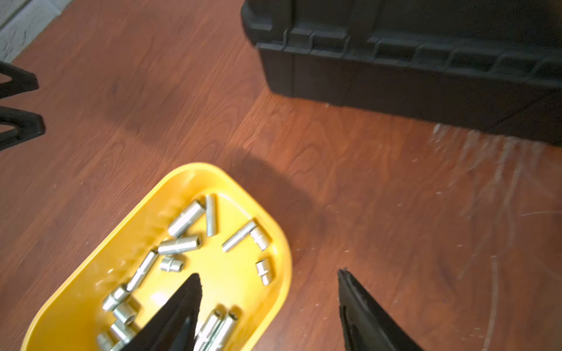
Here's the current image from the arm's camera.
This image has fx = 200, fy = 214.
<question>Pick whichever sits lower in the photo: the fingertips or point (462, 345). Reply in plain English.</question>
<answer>In the photo, point (462, 345) appears lower than the fingertips.</answer>
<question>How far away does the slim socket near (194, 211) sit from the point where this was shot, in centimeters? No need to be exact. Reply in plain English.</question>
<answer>Roughly 24 centimeters.</answer>
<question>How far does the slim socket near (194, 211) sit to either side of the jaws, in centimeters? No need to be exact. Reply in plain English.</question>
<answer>10 centimeters left to line up with the slim socket near (194, 211).</answer>
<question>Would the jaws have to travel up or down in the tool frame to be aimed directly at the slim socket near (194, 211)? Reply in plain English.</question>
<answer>To aim directly at the slim socket near (194, 211), the end effector must shift, in its own frame, down.</answer>
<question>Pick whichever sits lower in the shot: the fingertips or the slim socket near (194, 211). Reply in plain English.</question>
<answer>The fingertips are lower in the shot.</answer>
